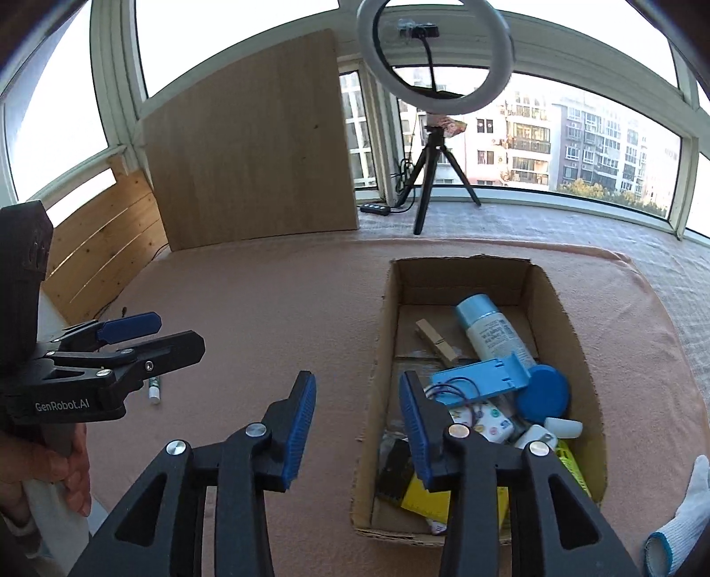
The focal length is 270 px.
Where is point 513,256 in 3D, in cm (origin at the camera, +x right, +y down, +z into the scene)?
(24.4, -8.1, 37.2)

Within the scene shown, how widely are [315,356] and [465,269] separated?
191mm

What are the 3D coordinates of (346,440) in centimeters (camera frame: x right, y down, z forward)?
(-0.8, 11.5, 22.2)

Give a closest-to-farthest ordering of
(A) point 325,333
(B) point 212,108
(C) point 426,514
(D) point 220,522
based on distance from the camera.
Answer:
(D) point 220,522, (C) point 426,514, (A) point 325,333, (B) point 212,108

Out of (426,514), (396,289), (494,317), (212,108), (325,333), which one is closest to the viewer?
(426,514)

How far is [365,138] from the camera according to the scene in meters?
0.524

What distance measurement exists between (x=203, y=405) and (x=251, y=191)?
1.399ft

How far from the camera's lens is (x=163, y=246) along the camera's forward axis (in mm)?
656

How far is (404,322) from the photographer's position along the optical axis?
0.305m

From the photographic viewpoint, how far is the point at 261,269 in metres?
0.461

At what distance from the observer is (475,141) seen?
488mm

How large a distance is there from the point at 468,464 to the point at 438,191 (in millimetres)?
611

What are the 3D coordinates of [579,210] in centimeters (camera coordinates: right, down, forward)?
(54.2, -23.8, 46.8)

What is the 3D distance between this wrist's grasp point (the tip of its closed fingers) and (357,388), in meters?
0.137

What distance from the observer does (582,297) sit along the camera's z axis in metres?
0.285

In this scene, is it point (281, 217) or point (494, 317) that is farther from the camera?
point (281, 217)

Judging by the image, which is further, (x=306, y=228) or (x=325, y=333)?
(x=306, y=228)

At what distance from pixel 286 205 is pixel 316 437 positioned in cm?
43.8

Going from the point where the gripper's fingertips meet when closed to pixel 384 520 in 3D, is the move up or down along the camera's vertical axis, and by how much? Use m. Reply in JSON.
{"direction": "down", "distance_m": 0.124}

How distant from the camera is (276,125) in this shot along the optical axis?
0.419m

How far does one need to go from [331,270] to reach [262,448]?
362 mm

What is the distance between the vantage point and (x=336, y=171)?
45.1cm

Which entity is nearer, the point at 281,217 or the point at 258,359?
the point at 258,359

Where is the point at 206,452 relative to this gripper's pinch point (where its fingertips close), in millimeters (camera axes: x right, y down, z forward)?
(-48, 8, -61)

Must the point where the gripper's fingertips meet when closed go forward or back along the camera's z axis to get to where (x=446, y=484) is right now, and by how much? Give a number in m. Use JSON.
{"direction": "back", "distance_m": 0.066}

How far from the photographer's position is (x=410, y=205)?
558 mm

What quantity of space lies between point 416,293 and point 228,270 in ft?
1.197
